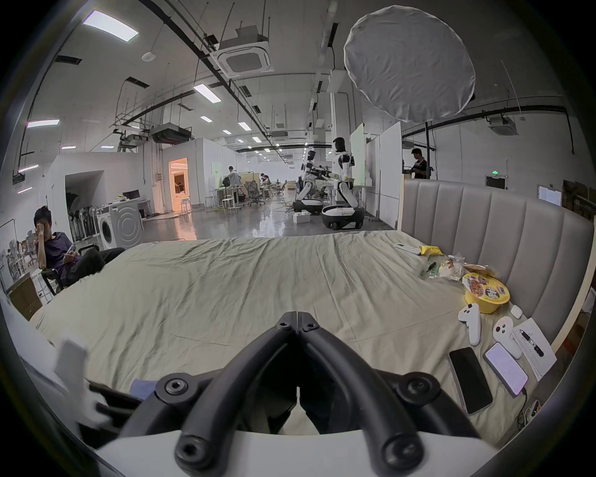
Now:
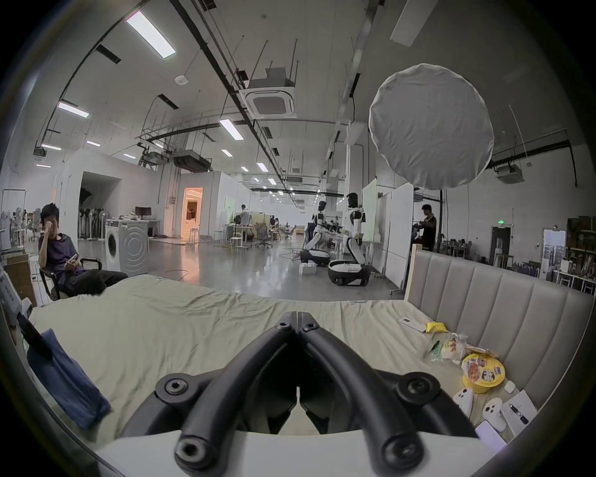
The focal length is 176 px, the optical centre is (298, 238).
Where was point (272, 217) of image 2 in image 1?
[261, 175]
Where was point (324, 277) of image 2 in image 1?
[319, 224]
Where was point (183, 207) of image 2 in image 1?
[171, 181]
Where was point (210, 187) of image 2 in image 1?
[194, 156]
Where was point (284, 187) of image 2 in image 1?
[270, 143]
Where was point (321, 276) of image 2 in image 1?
[315, 223]
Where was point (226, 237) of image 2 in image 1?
[218, 201]
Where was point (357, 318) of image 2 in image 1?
[350, 245]
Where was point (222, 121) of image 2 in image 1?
[196, 87]
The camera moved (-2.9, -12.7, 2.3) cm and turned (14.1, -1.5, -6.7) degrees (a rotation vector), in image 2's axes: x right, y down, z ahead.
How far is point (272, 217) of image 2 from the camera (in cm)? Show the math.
In image 1: (261, 175)
Lens distortion: small
With the camera's turn undone = (261, 175) rotated by (-14.1, 1.5, 6.7) degrees = (272, 218)
Shift in y = 218 - 217 = 1 px, too small to triangulate
Estimated depth ~ 669.6 cm
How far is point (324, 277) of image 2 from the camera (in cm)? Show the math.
In image 1: (319, 224)
Lens distortion: small
With the camera's turn undone = (319, 224) rotated by (-14.1, 1.5, 6.7) degrees = (323, 270)
Shift in y = 270 - 277 = -7 px, too small to triangulate
Estimated depth ~ 323.1 cm
